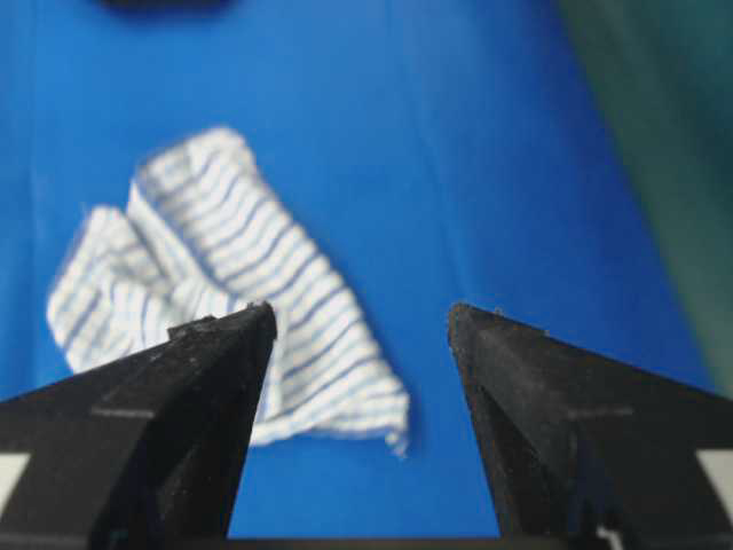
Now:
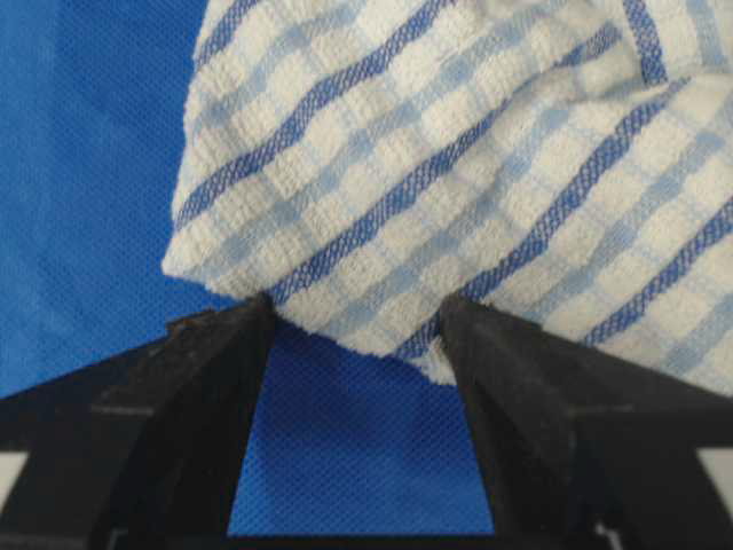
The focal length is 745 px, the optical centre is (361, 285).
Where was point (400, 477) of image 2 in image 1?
out of view
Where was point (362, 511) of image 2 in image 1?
out of view
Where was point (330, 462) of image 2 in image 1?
out of view
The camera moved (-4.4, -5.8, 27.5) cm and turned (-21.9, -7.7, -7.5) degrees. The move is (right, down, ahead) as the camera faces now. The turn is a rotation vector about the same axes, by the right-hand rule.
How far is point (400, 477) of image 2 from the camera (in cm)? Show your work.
Match in image 1: out of view, so can't triangulate
Estimated depth ≈ 16.6 cm
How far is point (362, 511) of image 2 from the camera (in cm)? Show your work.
Match in image 1: out of view, so can't triangulate
Estimated depth ≈ 16.6 cm
